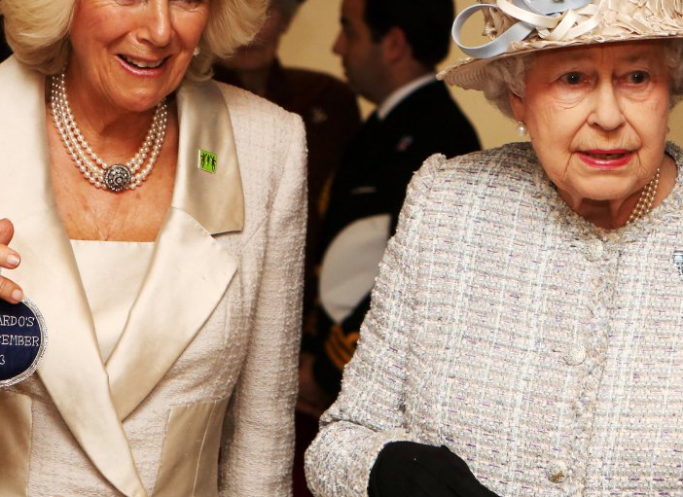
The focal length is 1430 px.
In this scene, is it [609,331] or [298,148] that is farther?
[298,148]

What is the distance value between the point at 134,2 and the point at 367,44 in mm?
1979

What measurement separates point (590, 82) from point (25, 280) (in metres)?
0.86

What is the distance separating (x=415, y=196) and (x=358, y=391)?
31 centimetres

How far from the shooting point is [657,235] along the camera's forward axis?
201 cm

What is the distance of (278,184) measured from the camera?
2337 millimetres

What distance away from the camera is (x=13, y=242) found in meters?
2.11

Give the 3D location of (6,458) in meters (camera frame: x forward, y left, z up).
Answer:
(2.10, 0.49, -0.31)

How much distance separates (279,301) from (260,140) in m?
0.27

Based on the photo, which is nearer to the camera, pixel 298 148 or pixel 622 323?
pixel 622 323

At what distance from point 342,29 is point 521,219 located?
217 cm

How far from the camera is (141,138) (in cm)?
231

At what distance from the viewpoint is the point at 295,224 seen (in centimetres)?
235

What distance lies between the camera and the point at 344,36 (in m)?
4.13

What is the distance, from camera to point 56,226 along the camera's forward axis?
7.00ft

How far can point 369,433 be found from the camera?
2.04m

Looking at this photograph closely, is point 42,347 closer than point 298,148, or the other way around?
point 42,347

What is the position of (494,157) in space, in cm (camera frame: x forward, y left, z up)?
(219, -23, 14)

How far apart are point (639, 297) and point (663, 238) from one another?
93 mm

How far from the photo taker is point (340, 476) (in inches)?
78.2

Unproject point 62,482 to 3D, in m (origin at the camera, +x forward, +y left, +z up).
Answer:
(2.10, 0.41, -0.34)
